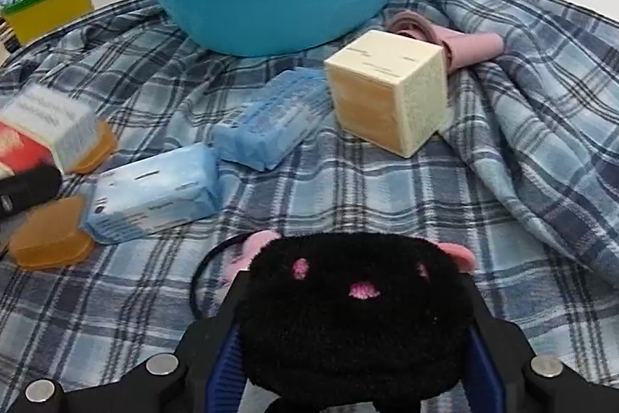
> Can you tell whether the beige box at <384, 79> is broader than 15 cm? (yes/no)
No
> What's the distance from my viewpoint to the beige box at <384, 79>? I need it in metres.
0.211 m, roughly.
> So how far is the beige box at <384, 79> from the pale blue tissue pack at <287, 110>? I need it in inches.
Looks like 2.6 in.
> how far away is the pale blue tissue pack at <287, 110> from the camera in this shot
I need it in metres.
Estimated at 0.247 m.
